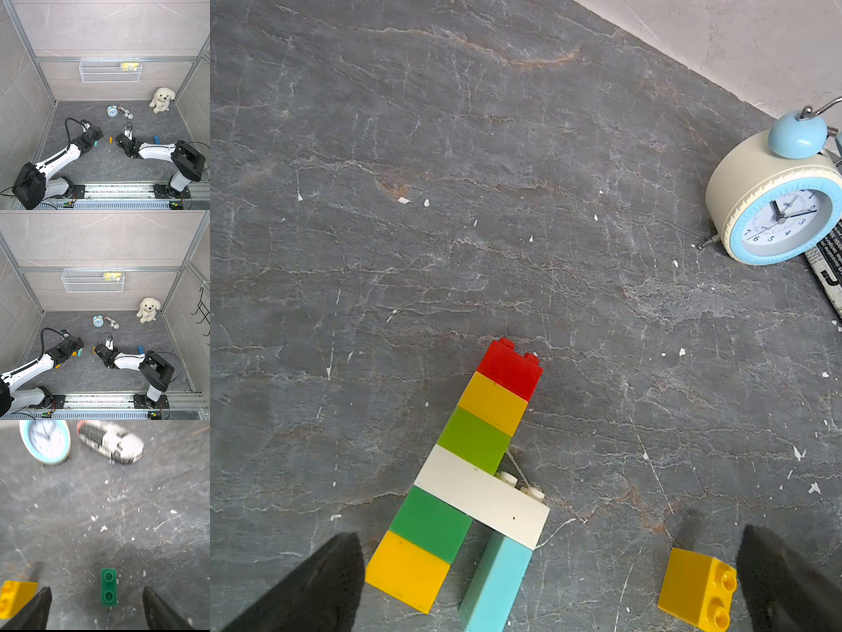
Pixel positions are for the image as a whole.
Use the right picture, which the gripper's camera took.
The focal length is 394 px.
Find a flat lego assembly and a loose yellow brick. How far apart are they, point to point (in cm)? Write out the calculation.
Flat lego assembly: at (478, 462), depth ≈ 19.1 cm
Loose yellow brick: at (698, 593), depth ≈ 20.3 cm
Difference in the image plane ≈ 12.9 cm
Depth difference = 20.3 - 19.1 = 1.2 cm
Distance = √(difference in the image plane² + depth difference²) = √(12.9² + 1.2²) = 13.0 cm
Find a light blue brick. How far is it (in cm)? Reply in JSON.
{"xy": [496, 588], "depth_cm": 17.6}
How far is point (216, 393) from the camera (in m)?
0.194
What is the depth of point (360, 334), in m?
0.223
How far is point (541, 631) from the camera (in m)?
0.204
